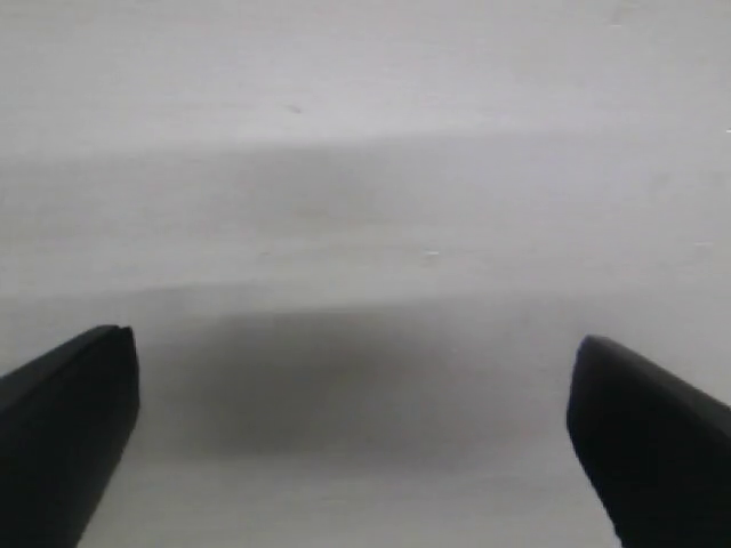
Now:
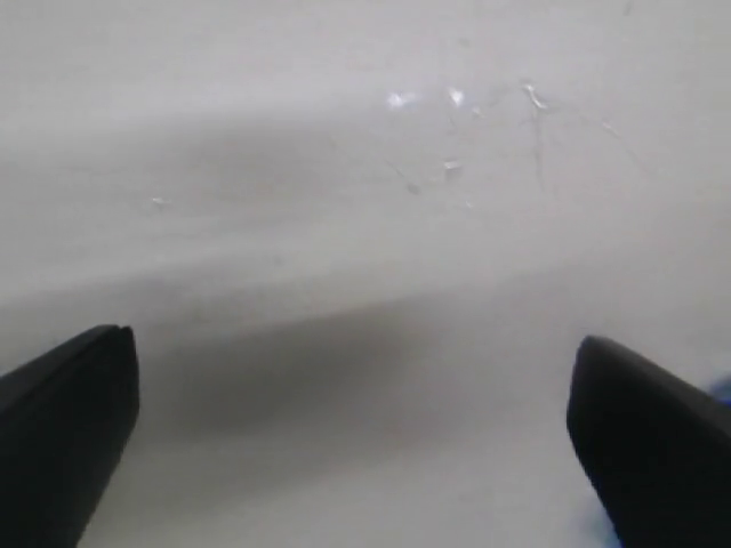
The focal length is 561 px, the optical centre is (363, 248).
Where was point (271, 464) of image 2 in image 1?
[486, 505]
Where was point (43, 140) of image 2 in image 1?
[337, 180]
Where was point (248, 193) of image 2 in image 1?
[504, 245]
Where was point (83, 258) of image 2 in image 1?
[351, 288]
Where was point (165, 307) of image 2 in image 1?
[413, 342]
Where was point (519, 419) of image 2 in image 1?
hidden
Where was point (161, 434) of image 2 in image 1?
[392, 460]
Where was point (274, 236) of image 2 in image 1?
[522, 288]
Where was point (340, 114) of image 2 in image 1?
[601, 180]
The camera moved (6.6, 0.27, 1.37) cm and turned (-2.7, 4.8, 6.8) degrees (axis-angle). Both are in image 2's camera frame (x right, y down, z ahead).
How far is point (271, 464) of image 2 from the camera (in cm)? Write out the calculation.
Match in image 1: (486, 505)
Lens distortion: small
With the camera's turn undone = (486, 505) rotated by (2.7, -4.8, -6.8) degrees = (463, 457)
Disparity in x = 463 − 271 = 192 px
Pixels from centre = 463 − 363 = 100 px
Depth = (focal length × move right − pixels from centre × move ahead) / disparity = (561 × 6.6 − 100 × 1.37) / 192 = (3702.6 − 137) / 192 = 3565.6 / 192 = 18.6 cm
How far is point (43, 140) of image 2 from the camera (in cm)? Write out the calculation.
Match in image 1: (337, 180)
Lens distortion: small
With the camera's turn undone = (337, 180) rotated by (2.7, -4.8, -6.8) degrees = (280, 159)
Disparity in x = 280 − 43 = 237 px
Pixels from centre = 280 − 363 = -83 px
Depth = (focal length × move right − pixels from centre × move ahead) / disparity = (561 × 6.6 − (-83) × 1.37) / 237 = (3702.6 − (-113.71)) / 237 = 3816.31 / 237 = 16.1 cm
